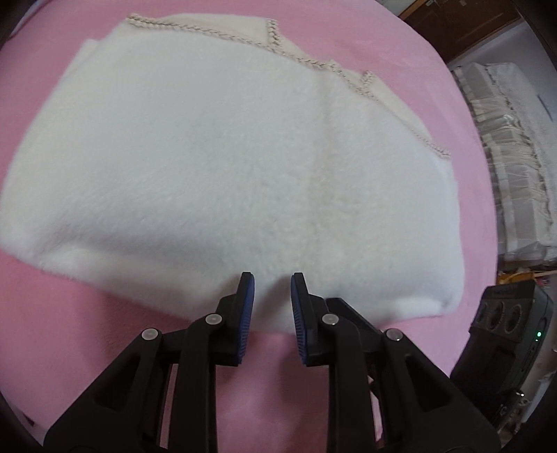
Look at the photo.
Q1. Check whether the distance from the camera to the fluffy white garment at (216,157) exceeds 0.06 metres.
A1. yes

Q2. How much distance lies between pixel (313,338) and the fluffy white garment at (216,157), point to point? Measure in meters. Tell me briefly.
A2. Straight line: 0.119 metres.

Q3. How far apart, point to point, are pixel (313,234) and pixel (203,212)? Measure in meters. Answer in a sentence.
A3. I get 0.070 metres.

